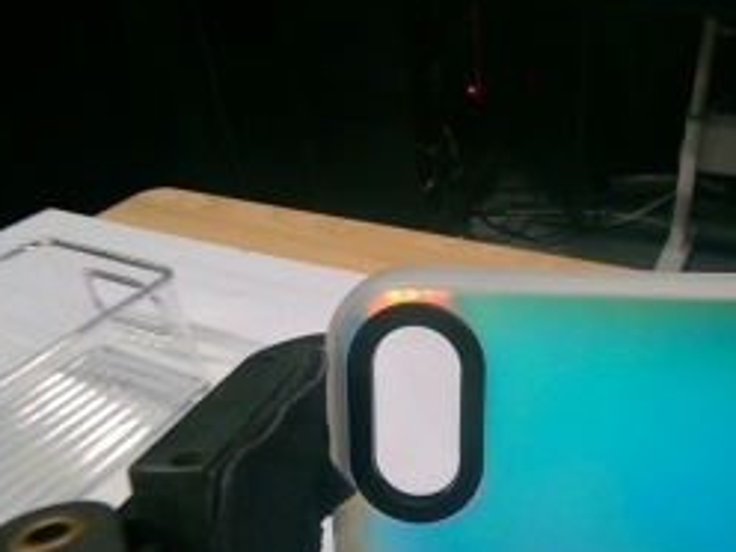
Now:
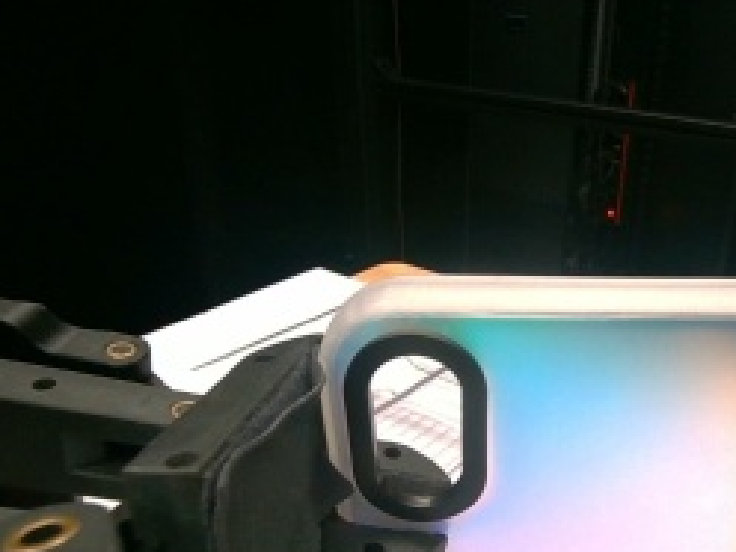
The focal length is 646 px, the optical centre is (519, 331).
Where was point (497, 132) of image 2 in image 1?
[317, 15]
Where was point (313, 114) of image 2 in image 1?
[86, 17]
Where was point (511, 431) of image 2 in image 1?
moved
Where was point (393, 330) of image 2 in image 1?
moved
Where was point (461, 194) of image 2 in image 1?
[291, 92]
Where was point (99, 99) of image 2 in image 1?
out of view
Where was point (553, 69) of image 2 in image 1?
out of view
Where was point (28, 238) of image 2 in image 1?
out of view
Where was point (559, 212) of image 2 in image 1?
[404, 99]
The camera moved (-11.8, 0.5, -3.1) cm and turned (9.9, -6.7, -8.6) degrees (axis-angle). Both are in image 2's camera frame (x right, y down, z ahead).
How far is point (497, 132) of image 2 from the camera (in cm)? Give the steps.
Same point in image 1: (317, 15)
Lens distortion: small
Corrected for the turn = (317, 15) rotated by (-9.9, 6.7, 8.6) degrees = (444, 131)
Shift in x = 444 - 497 = -53 px
Pixels from centre = 444 - 519 = -75 px
Depth = (focal length * move right - pixels from centre * move ahead) / shift = (646 * (-11.8) - (-75) * (-3.1)) / (-53) = (-7622.8 - 232.5) / (-53) = -7855.3 / (-53) = 148.2 cm
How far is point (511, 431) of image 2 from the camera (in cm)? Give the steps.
Same point in image 1: it moved, so can't triangulate
Depth ≈ 8.8 cm
